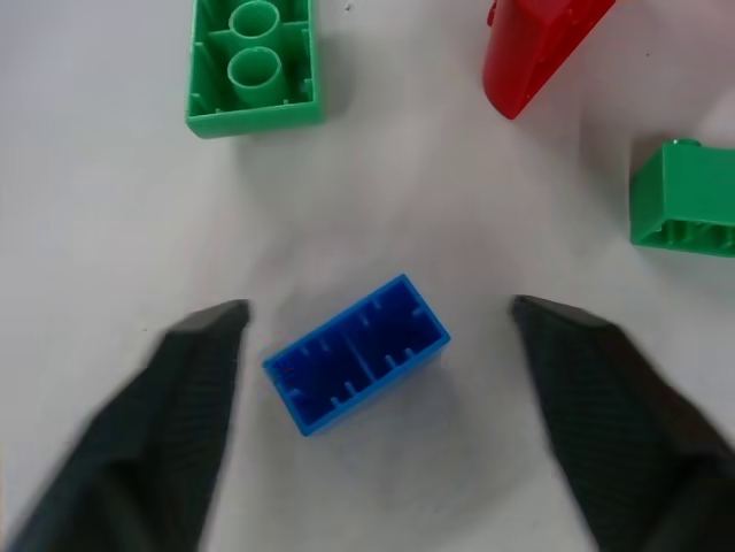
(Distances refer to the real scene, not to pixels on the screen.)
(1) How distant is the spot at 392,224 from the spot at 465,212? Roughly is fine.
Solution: Around 0.02 m
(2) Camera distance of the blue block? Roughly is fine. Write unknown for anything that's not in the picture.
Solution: Around 0.10 m
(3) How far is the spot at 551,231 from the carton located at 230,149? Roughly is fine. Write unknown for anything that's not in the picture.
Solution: unknown
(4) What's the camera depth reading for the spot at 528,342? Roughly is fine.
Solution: Around 0.09 m
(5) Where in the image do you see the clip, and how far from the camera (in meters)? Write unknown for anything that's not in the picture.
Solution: unknown
